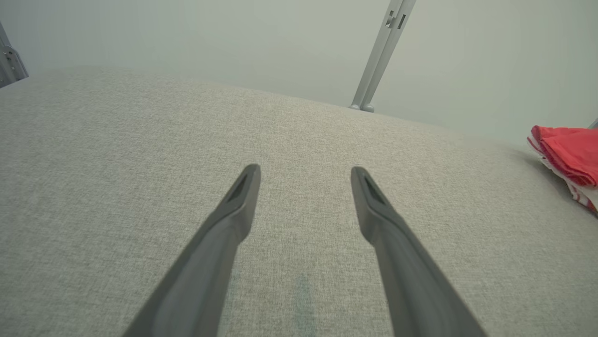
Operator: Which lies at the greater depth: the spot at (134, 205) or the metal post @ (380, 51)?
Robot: The metal post @ (380, 51).
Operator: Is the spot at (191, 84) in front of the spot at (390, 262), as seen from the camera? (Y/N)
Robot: N.
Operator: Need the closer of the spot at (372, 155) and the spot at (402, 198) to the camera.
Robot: The spot at (402, 198).
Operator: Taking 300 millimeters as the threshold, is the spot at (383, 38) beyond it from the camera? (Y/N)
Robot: Y.
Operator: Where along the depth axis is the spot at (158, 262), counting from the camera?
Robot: 138 millimeters.
